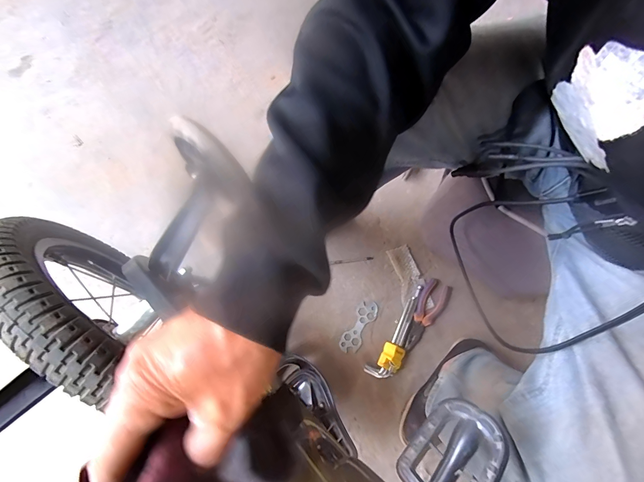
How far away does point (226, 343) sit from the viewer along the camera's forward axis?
6.24 inches

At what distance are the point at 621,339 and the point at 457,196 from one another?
30.2 centimetres

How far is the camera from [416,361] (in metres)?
0.696

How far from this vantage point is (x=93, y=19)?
3.116 feet

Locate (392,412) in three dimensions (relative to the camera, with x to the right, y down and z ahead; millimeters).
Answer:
(150, 365, 672)

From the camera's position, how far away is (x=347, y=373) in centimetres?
69.3

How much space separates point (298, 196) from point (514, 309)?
728mm

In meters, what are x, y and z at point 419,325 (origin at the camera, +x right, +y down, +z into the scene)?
(0.219, 0.189, 0.708)

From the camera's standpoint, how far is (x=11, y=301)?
223 mm

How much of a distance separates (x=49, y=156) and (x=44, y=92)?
0.194 metres

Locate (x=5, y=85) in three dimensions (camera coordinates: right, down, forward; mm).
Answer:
(-851, -421, 850)

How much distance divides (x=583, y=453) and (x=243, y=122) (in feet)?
2.984

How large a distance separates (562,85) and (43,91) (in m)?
1.134

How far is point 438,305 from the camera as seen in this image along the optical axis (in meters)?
0.719

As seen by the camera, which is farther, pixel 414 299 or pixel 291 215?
pixel 414 299

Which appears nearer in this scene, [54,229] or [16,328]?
[16,328]

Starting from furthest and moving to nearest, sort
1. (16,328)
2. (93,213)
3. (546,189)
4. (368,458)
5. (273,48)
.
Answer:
(273,48) → (93,213) → (368,458) → (546,189) → (16,328)

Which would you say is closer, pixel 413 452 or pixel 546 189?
pixel 413 452

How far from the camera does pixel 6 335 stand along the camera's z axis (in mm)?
218

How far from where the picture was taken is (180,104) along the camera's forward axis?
87.2 cm

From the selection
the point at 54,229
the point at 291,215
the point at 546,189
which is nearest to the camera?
the point at 291,215

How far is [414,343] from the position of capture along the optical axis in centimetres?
70.2

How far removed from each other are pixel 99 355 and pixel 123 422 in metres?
0.102
